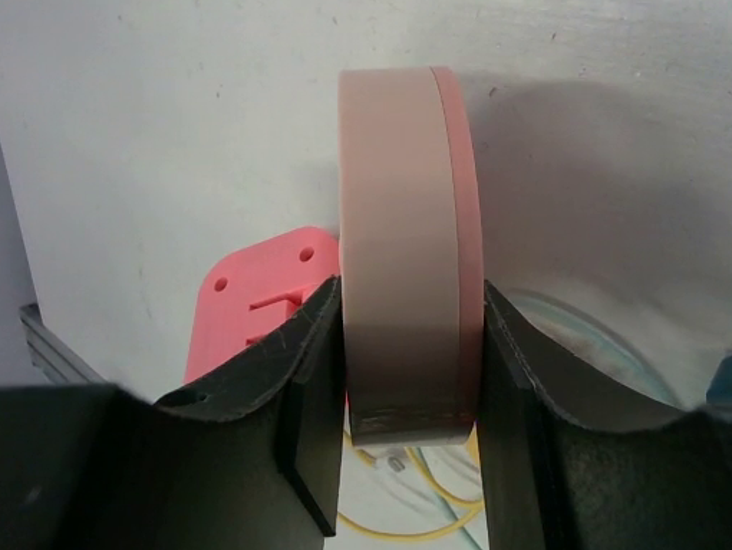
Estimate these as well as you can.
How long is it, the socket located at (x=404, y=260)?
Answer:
0.087 meters
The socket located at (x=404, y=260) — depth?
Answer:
0.112 meters
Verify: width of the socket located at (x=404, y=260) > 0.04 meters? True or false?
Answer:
false
